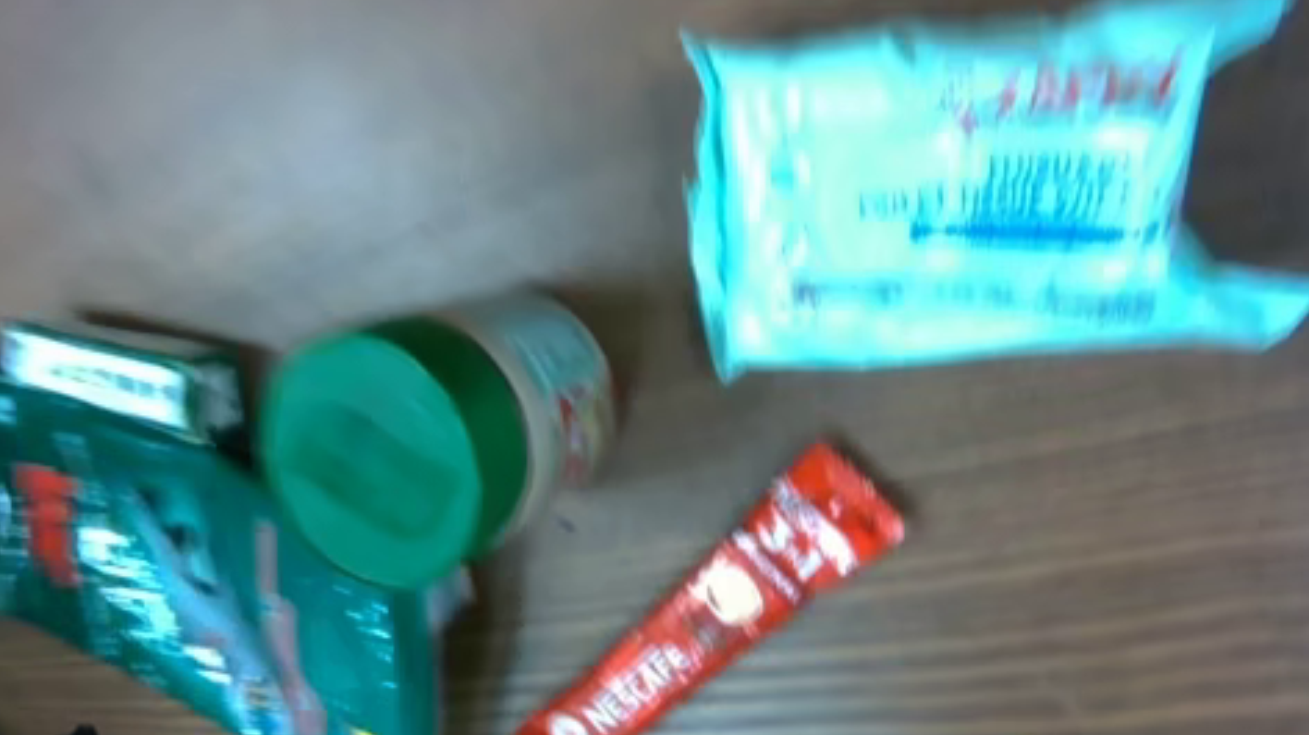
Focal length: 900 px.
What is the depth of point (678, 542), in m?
0.278
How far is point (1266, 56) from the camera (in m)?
0.184
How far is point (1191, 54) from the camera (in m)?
0.163
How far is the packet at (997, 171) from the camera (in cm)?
19.1
